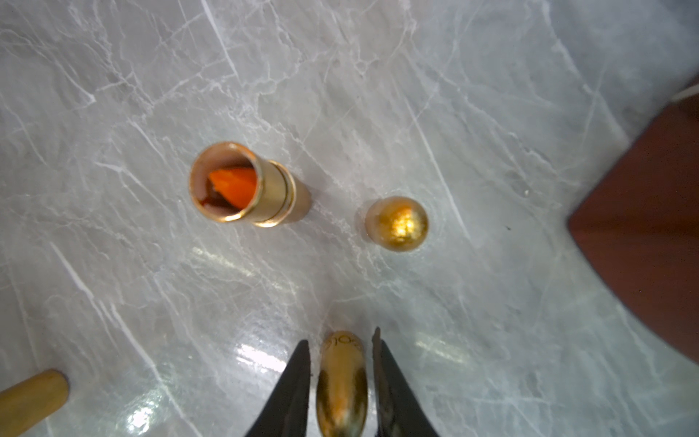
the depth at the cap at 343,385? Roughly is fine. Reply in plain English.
Maybe 3 inches.
